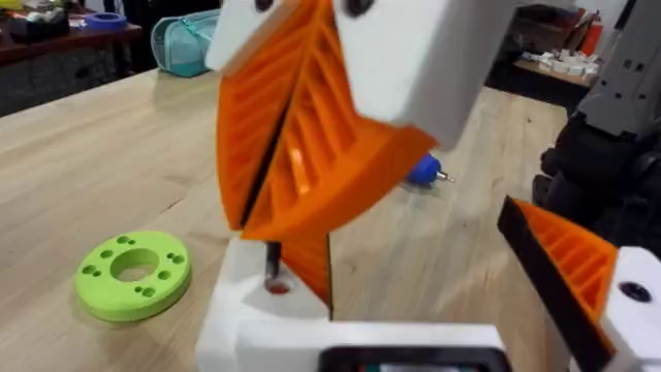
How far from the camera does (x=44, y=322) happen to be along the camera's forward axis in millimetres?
290

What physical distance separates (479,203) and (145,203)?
16.06 inches

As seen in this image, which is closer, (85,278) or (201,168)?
(85,278)

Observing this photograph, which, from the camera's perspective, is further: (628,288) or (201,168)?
(201,168)

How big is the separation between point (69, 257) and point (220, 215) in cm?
14.1

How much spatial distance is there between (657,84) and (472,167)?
0.26 metres

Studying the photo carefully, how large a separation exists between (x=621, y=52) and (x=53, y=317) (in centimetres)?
52.8

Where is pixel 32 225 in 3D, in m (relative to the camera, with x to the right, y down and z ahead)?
(-0.288, 0.035, 0.368)

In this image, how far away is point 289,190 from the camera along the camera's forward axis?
0.09 m

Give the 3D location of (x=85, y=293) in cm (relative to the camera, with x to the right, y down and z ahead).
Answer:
(-19.0, 8.1, 29.4)

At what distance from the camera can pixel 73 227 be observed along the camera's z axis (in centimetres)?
37.4

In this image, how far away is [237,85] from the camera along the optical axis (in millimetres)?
99

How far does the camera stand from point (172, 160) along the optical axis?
489 millimetres

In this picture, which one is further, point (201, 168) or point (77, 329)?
point (201, 168)

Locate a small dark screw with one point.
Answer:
(273, 271)

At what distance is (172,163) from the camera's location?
48.2cm

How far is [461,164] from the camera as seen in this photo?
573mm

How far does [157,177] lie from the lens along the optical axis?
45.6 cm
